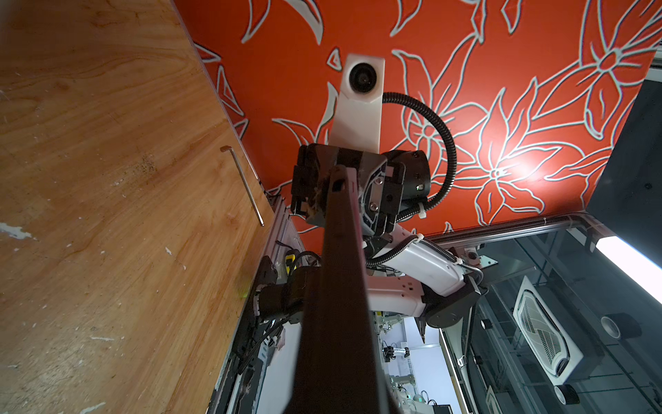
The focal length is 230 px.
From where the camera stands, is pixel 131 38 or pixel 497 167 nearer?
pixel 131 38

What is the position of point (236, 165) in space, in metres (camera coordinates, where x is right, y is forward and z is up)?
(-0.217, 0.503, 0.069)

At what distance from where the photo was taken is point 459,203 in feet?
2.389

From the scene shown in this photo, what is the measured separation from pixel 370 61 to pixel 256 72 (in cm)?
44.5

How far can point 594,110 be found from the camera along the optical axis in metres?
0.568

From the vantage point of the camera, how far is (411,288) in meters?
0.434

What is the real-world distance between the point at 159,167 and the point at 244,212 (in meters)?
0.203

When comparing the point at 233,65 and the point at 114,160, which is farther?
the point at 233,65

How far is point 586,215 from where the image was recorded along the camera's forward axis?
723mm

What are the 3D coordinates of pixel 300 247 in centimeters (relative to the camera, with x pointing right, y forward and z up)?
(-12.4, 80.9, -15.6)

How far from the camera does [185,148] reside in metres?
0.370

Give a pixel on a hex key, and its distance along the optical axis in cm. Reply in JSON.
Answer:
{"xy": [248, 190], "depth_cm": 52.9}

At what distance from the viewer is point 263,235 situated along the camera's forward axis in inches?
22.21

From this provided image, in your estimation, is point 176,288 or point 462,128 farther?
point 462,128

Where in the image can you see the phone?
(340, 287)

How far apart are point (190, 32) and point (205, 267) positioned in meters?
0.464

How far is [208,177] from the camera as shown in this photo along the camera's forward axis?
0.409 metres

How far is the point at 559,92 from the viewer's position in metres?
0.546
